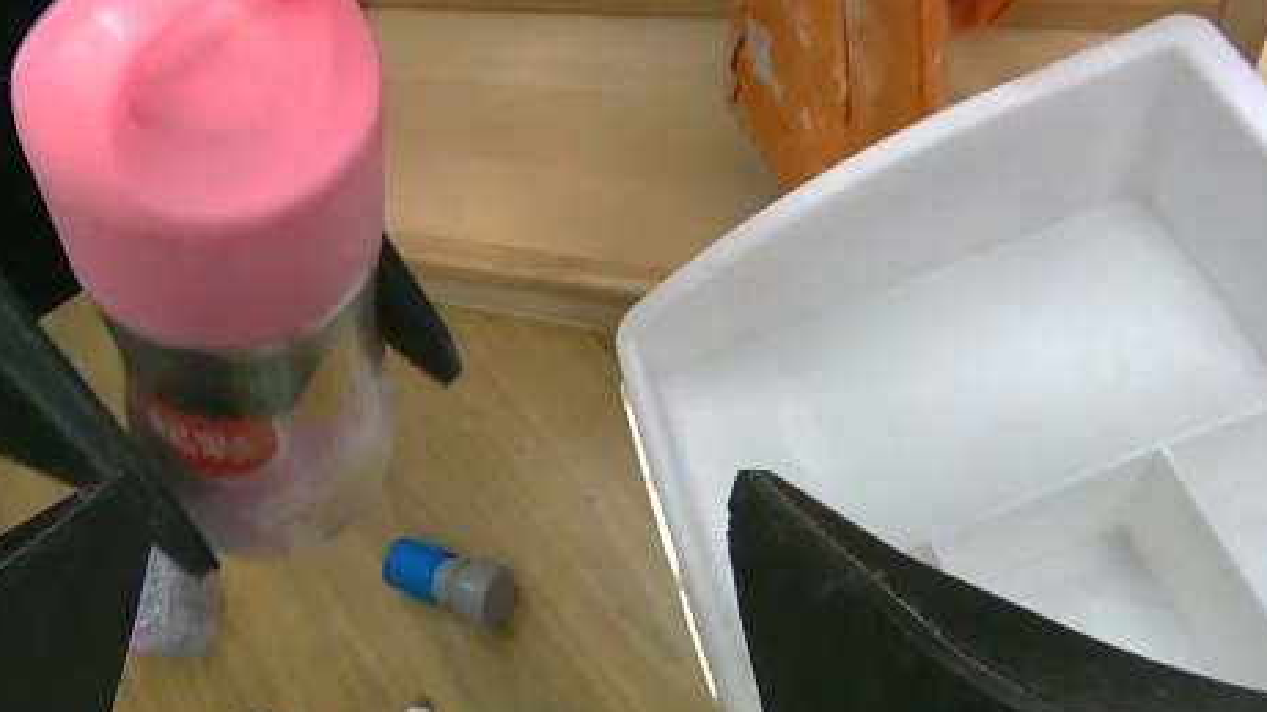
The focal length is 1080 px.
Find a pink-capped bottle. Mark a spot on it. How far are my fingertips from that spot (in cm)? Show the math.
Where the fingertips would meet: pixel (433, 498), depth ≈ 14.9 cm
Pink-capped bottle: pixel (199, 86), depth ≈ 11.5 cm
Forward = object depth − fingertip depth = 11.5 − 14.9 = -3.4 cm
Right of the fingertips ≈ -2.4 cm
Down from the fingertips ≈ -4.8 cm
Distance = √(forward² + right² + down²) = √((-3.4)² + (-2.4)² + (-4.8)²) = 6.4 cm
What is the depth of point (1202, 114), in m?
0.271
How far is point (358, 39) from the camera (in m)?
0.122
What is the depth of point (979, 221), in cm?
30.6
